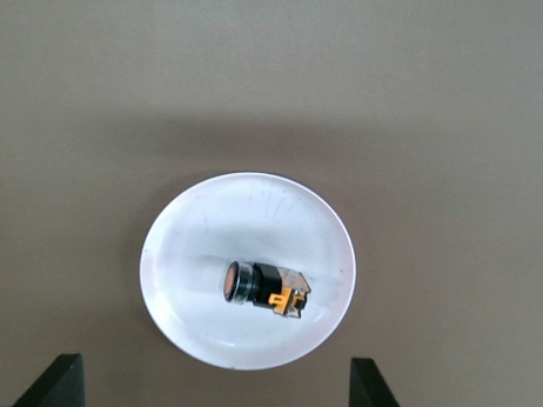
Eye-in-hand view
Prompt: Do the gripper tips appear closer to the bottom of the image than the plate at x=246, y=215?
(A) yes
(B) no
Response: A

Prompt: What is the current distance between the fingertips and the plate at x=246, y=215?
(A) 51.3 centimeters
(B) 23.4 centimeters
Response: B

